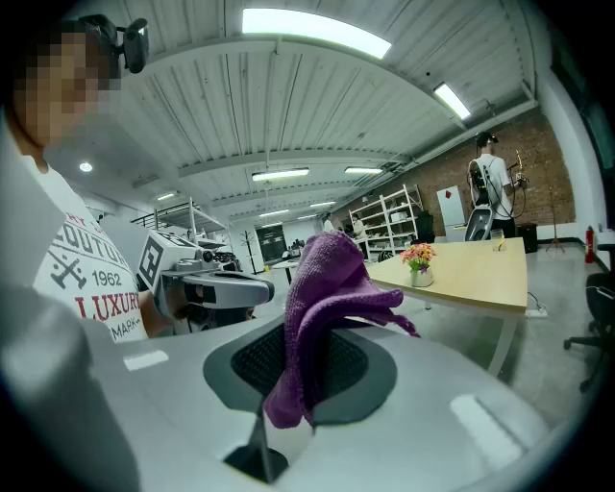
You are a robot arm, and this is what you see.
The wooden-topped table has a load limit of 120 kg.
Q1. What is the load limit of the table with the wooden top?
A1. 120 kg

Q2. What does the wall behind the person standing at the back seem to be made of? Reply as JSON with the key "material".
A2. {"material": "brick"}

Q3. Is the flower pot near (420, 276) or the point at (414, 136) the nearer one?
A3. The flower pot near (420, 276).

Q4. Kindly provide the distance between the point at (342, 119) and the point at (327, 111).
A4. ~0.36 meters.

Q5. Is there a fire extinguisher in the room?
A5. Yes, there is.

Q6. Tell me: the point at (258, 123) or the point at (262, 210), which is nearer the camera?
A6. The point at (258, 123).

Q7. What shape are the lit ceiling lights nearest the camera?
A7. Long rectangles

